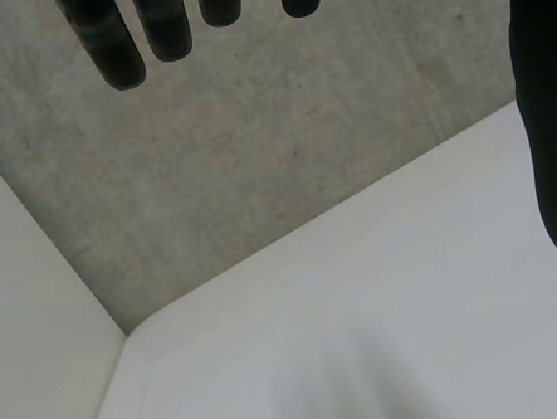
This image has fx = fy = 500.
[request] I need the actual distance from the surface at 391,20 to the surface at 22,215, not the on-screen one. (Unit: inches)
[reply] 22.7 inches
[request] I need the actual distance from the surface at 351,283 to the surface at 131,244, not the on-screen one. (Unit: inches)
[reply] 14.6 inches
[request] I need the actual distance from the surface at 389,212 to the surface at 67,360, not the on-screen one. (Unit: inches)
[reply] 16.6 inches
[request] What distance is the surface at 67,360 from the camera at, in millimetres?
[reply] 593 millimetres
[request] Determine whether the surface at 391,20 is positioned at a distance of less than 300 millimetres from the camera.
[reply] No
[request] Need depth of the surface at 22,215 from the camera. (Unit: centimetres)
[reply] 68.6 centimetres
